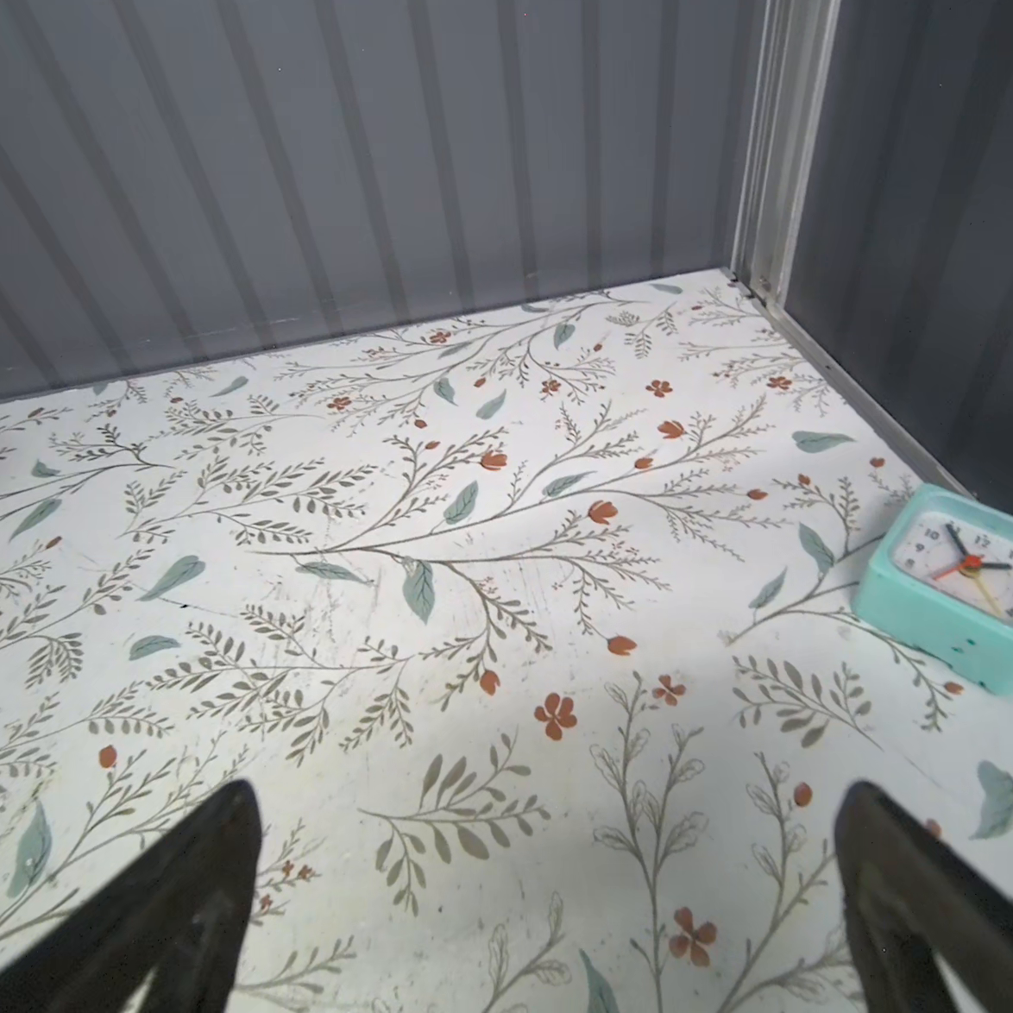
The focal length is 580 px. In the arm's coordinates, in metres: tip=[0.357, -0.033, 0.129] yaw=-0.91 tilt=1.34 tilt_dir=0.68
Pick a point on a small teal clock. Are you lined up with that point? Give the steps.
Small teal clock: pixel (968, 584)
Where the gripper would land if it went straight down: (583, 1000)
Gap right in the picture ~ 0.156 m
Gap up in the picture ~ 0.112 m
Picture right, in the arm's axes = (cos(yaw), sin(yaw)) = (cos(-0.91), sin(-0.91)) = (0.614, -0.790)
Picture up, in the arm's axes = (-sin(yaw), cos(yaw)) = (0.790, 0.614)
Move = gap right * picture right + gap up * picture up = 0.156 * (0.614, -0.790) + 0.112 * (0.790, 0.614) = (0.184, -0.054) m
Target = tip + move = (0.357, -0.033) + (0.184, -0.054) = (0.541, -0.087) m
Distance to move = sqrt(0.184**2 + (-0.054)**2) = 0.192 m
Lined up (within 0.02 m)? 0.192 >= 0.02, so no
